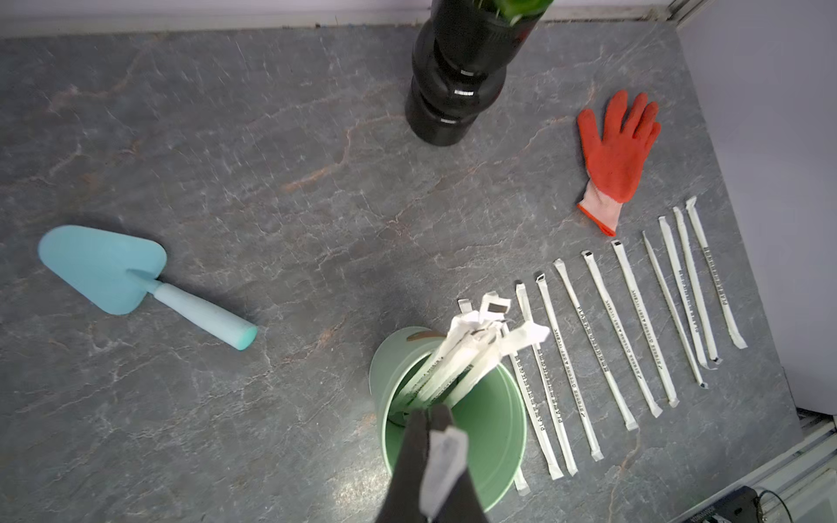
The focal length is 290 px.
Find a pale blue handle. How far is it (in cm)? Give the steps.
Pixel: (216, 320)
Edge pixels: (157, 285), (252, 340)
Size in pixels = sqrt((252 - 157)^2 + (340 - 285)^2) = 110 px
Real size: about 10.9 cm
Distance = focal length * real size / size in pixels = 290 * 10.9 / 110 = 28.7 cm
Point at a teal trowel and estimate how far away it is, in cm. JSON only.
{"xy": [111, 266], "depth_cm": 28.9}
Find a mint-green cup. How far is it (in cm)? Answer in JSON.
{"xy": [498, 434], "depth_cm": 23.1}
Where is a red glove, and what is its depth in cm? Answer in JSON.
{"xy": [617, 153], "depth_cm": 44.4}
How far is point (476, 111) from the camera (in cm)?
31.8
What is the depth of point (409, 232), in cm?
37.2
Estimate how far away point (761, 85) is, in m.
0.461
